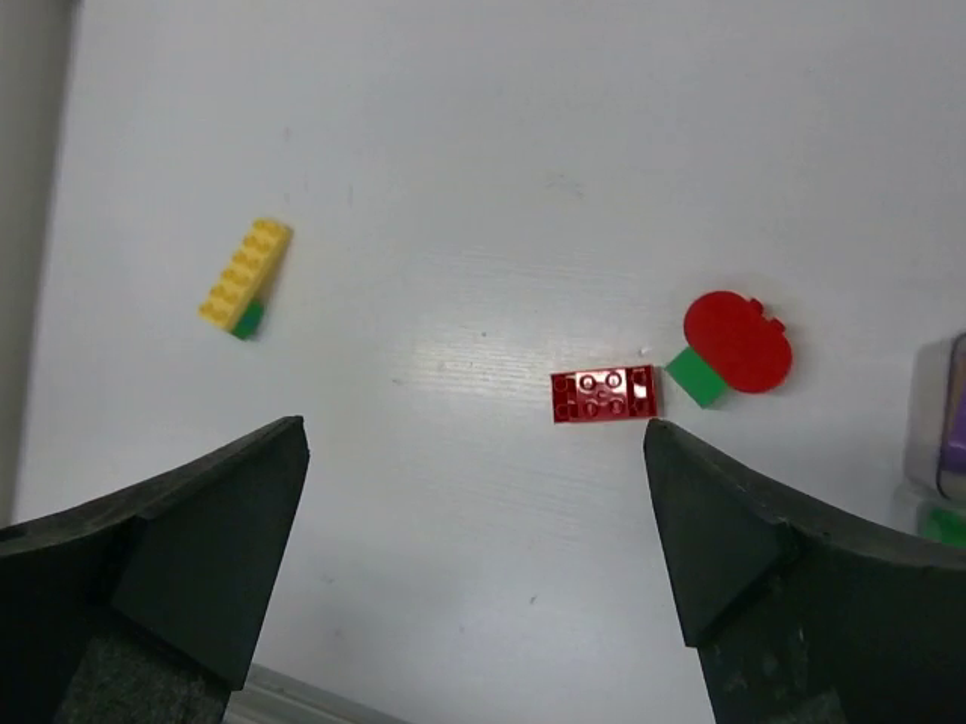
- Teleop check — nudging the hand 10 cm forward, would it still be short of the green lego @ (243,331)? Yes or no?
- yes
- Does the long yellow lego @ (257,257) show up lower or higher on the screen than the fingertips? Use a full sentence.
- In the 2D image, the long yellow lego @ (257,257) appears higher than the fingertips.
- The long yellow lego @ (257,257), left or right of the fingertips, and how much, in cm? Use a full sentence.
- The TCP must translate sideways to align with the long yellow lego @ (257,257), by 18.5 cm to the left.
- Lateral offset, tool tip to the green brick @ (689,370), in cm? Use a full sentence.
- To be in line with the green brick @ (689,370), the fingertips should slide 11.2 cm to the right.
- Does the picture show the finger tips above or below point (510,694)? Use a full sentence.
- In the picture, the finger tips are above point (510,694).
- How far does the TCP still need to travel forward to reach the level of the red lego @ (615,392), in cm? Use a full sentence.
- To be level with the red lego @ (615,392), the gripper must still advance 13.2 cm.
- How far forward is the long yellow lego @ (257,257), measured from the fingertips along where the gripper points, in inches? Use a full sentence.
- Only counting the approach direction, the long yellow lego @ (257,257) is forward of the fingertip plane by 11.0 in.
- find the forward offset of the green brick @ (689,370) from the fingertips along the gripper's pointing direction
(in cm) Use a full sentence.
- The axial distance from the jaws to the green brick @ (689,370) is 12.6 cm.
